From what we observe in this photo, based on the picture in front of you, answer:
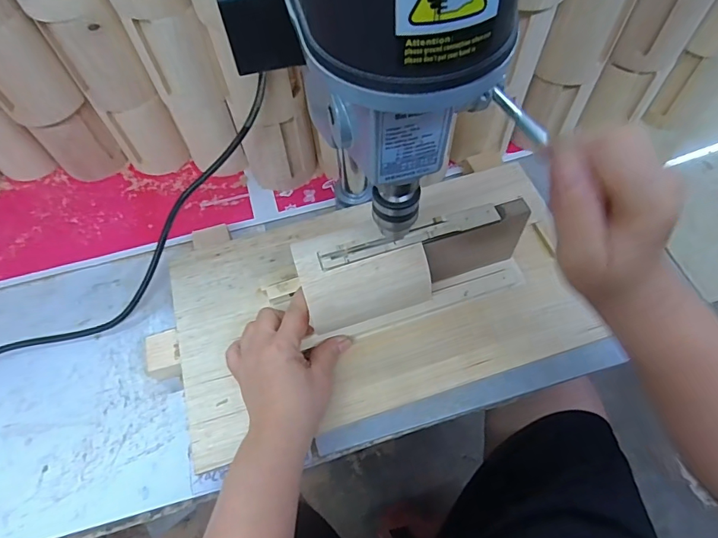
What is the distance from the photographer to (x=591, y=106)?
1.630ft

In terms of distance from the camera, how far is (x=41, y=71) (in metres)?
0.425

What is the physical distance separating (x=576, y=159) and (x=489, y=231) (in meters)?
0.158

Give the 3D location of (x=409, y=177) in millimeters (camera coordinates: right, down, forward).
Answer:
(30, -54, 265)

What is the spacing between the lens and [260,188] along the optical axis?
1.760 ft

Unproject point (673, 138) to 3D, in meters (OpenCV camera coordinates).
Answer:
(0.384, -0.159, 0.551)

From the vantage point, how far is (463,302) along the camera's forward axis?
409 mm

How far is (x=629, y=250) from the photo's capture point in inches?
8.51

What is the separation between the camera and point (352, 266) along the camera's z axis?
0.345 m

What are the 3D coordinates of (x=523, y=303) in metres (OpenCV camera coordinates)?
(0.149, 0.031, 0.409)

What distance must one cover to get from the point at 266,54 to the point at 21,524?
415mm

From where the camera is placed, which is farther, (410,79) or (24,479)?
(24,479)

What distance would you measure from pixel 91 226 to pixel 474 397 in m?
0.454

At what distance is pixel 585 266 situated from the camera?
0.226 m

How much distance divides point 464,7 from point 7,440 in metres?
0.489

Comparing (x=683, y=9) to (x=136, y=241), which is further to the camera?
(x=136, y=241)

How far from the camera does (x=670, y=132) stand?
1.795ft

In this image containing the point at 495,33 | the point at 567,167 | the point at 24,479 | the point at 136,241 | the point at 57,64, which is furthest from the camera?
the point at 136,241

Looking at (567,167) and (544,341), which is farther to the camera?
(544,341)

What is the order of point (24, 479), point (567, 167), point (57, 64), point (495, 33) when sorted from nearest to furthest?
point (495, 33), point (567, 167), point (24, 479), point (57, 64)

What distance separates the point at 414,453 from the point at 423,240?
0.787 m

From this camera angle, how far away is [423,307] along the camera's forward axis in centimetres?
40.7

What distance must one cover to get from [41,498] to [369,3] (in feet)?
1.474
